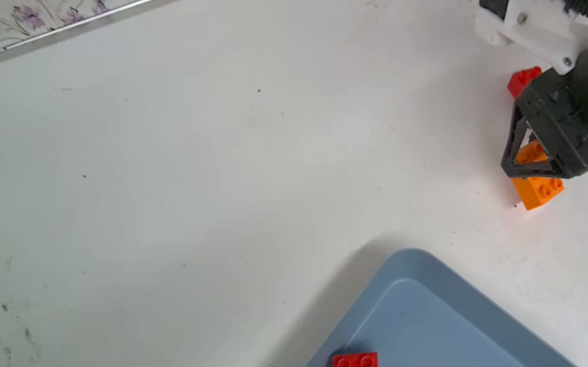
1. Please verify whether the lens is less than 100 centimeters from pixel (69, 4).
Yes
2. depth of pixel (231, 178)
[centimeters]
40.6 centimeters
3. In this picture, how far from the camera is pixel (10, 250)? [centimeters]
39.7 centimeters
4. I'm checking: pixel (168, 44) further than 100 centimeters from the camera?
No
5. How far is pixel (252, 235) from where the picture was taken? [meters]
0.377 meters
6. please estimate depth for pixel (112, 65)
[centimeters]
48.3 centimeters
